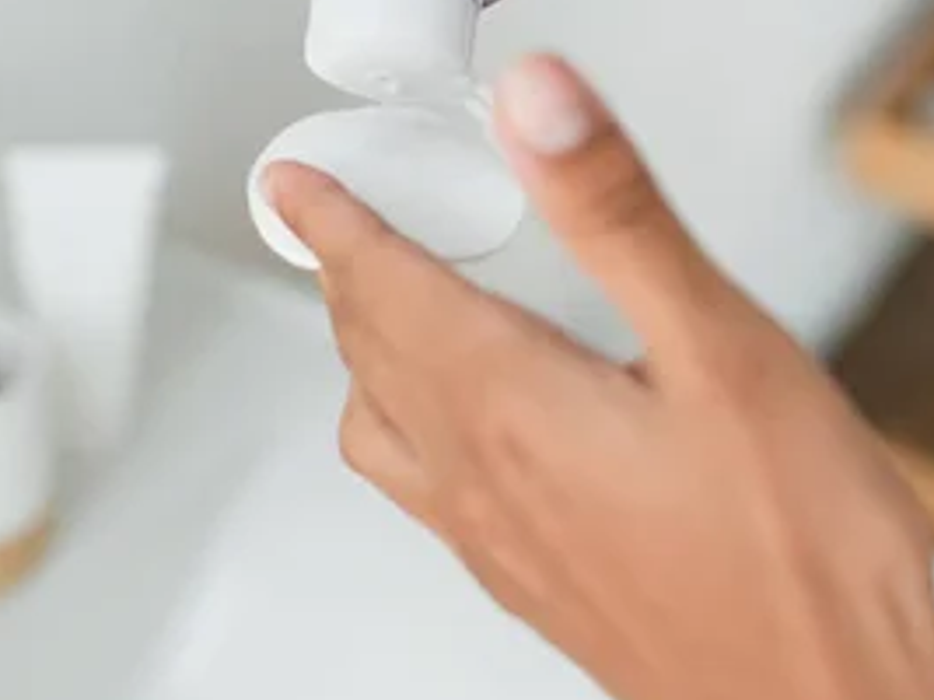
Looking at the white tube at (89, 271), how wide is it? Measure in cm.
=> Approximately 4.9cm.
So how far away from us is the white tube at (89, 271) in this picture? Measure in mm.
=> Approximately 1171mm.
